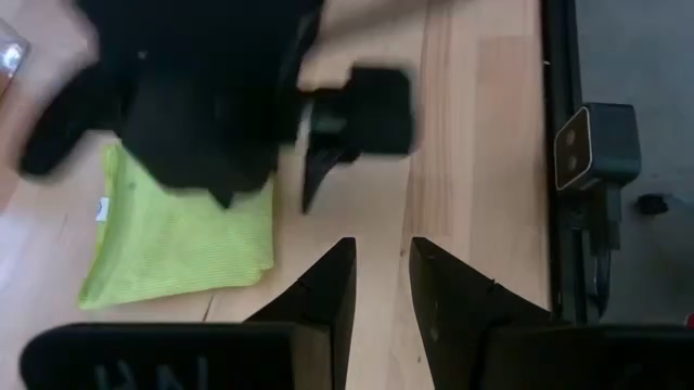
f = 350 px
Should the end effector go left or right so it's aligned with the small white tag? Reply in plain English. Answer: Left, that's it.
Tell me if the green towel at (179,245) is further right than the fingers. Answer: No
how much further does the gripper need to advance to be level with the green towel
Measure in cm. No need to be exact. Reply in plain English. Answer: It's 16 cm.
How far must the end effector move forward until its tips are level with the small white tag in cm? No need to be exact. Reply in plain English. Answer: That'd be 19 cm.
